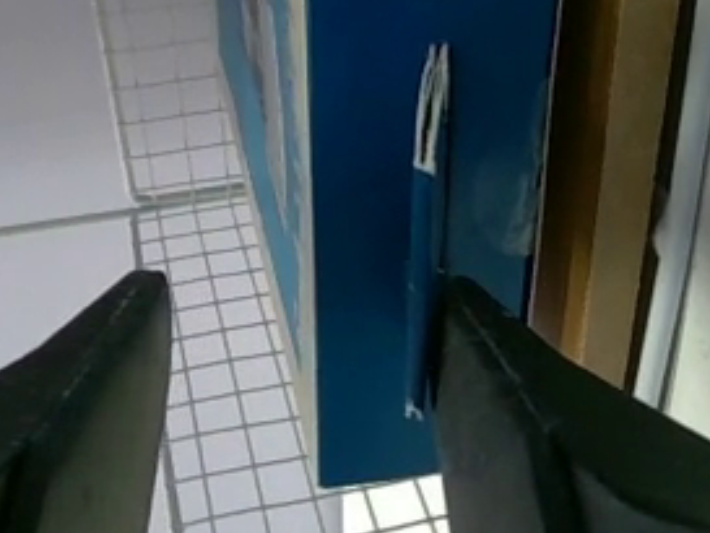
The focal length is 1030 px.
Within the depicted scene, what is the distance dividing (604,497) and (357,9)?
0.068m

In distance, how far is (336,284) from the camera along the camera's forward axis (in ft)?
0.477

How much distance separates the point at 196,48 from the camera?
1.077ft

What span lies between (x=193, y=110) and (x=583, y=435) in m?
0.272

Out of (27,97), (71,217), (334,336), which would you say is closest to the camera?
(334,336)

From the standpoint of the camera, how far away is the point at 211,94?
339mm

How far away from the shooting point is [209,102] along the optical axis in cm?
34.0

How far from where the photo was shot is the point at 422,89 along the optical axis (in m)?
0.128

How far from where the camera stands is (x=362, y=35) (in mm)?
122

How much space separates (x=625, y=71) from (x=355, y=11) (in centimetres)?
4.0

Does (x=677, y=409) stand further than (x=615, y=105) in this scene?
Yes

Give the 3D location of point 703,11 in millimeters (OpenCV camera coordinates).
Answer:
(45, -33, 132)

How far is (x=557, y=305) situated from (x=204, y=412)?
13.4 cm

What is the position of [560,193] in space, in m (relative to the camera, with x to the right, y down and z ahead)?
(0.032, -0.011, 0.159)

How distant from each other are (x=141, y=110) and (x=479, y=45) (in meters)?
0.231

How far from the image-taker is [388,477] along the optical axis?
16.9 centimetres

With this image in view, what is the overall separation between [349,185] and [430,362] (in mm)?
31

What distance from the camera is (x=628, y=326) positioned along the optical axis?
16.5 cm

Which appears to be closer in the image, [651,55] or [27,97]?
[651,55]

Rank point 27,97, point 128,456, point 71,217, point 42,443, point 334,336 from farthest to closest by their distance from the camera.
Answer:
1. point 71,217
2. point 27,97
3. point 334,336
4. point 128,456
5. point 42,443

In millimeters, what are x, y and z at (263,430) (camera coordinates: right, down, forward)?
(-24, 42, 273)

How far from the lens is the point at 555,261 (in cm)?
16.8

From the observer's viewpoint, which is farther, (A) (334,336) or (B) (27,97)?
(B) (27,97)
